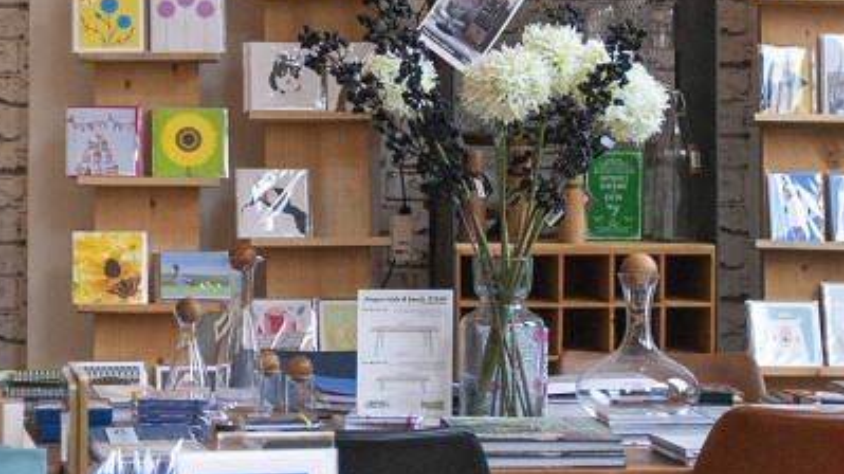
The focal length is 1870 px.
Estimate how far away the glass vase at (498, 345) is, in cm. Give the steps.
Opposite edges: (502, 256), (502, 415)
Physical size ~ 30.3 cm
Apparent size = 415 - 256 = 159 px
Depth = focal length * physical size / apparent size = 1870 * 30.3 / 159 = 356.4 cm
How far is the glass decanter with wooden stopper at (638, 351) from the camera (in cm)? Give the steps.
Opposite edges: (638, 252), (637, 407)
Physical size ~ 31.4 cm
Apparent size = sqrt((638 - 637)**2 + (407 - 252)**2) = 155 px
Depth = focal length * physical size / apparent size = 1870 * 31.4 / 155 = 378.8 cm
